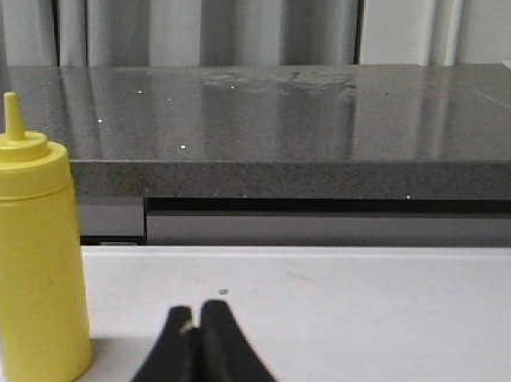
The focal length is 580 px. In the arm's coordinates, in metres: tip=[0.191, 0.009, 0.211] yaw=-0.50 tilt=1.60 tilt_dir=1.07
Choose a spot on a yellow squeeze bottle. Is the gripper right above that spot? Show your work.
Yellow squeeze bottle: pixel (21, 189)
Spot straight below the gripper: below the image
Offset right in the image ~ -0.111 m
Offset up in the image ~ 0.226 m
Image right, in the arm's axes = (cos(yaw), sin(yaw)) = (cos(-0.50), sin(-0.50)) = (0.878, -0.479)
Image up, in the arm's axes = (-sin(yaw), cos(yaw)) = (0.479, 0.878)
Move = offset right * image right + offset up * image up = -0.111 * (0.878, -0.479) + 0.226 * (0.479, 0.878) = (0.011, 0.252) m
Target = tip + move = (0.191, 0.009) + (0.011, 0.252) = (0.202, 0.261) m
Length of the move = sqrt(0.011**2 + 0.252**2) = 0.252 m
Lined up (within 0.02 m)? 0.252 >= 0.02, so no
